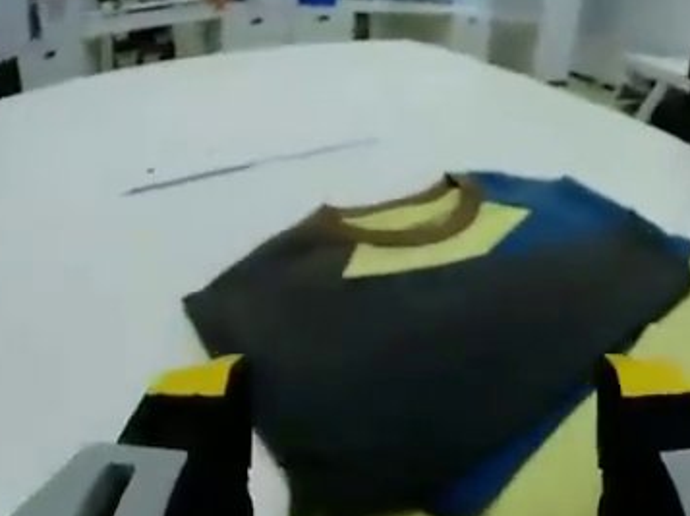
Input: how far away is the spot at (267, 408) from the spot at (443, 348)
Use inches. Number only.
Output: 3.5
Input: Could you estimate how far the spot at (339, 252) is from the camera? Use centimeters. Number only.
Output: 26.4
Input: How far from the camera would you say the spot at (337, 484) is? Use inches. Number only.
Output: 5.6
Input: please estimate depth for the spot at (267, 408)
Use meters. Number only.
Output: 0.170
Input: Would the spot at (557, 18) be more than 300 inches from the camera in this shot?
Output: Nope.
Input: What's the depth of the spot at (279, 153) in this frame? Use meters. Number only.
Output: 0.388
